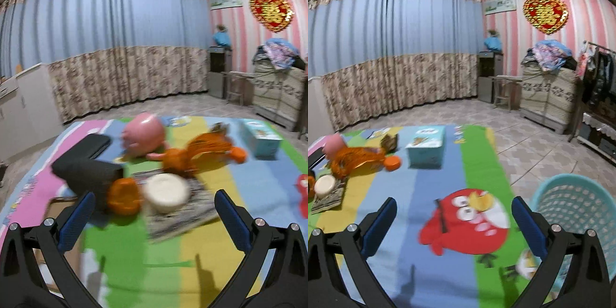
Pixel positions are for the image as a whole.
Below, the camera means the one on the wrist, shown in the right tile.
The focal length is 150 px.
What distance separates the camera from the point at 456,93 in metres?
2.674

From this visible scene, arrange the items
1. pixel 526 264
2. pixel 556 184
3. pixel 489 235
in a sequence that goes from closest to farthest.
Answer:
pixel 526 264, pixel 489 235, pixel 556 184

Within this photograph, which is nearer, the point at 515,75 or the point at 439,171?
the point at 439,171

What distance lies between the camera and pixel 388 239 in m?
0.158

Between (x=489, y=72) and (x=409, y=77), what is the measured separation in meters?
1.436

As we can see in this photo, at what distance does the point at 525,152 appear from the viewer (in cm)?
122.8

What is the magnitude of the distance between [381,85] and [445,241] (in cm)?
234.6

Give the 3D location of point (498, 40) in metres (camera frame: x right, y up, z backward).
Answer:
(0.731, 2.140, -2.072)

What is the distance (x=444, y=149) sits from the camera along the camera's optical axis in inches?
13.39

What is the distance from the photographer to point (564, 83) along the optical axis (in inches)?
50.72

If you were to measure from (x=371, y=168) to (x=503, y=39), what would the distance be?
2991 mm

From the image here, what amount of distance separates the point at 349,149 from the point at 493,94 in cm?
266.5

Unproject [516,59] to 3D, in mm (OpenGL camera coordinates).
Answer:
(994, 1698, -2094)

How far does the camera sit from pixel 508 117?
198.5 cm

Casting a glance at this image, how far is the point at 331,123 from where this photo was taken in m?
1.306

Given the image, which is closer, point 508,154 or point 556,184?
point 556,184

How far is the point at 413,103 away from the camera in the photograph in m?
2.328
